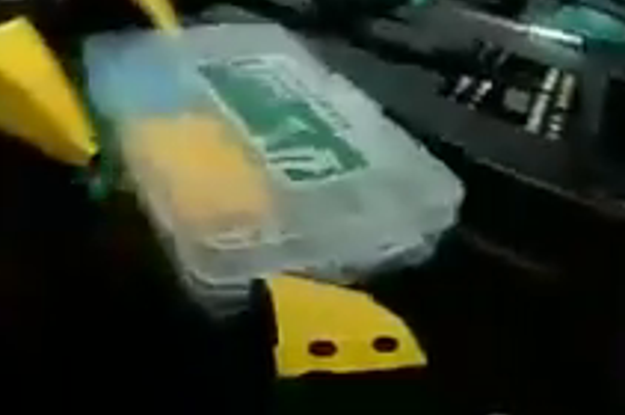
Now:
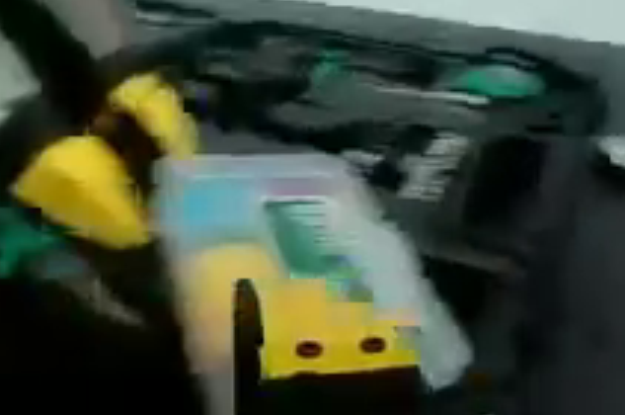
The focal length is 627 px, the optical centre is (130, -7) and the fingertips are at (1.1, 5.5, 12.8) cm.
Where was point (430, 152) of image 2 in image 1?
[542, 87]
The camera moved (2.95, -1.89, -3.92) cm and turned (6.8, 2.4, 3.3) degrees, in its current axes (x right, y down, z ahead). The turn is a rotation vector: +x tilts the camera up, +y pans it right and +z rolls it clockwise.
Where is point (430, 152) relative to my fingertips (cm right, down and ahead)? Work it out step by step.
In image 1: (542, 87)
Lens distortion: too large to triangulate
Depth by eye ≈ 28.0 cm
Right of the camera ≈ 15.0 cm
Down from the camera ≈ 7.9 cm
From the fingertips = (right, down, depth) − fingertips = (15.0, 7.9, 28.0) − (1.1, 5.5, 12.8) = (13.9, 2.4, 15.2) cm
Between the fingers? no
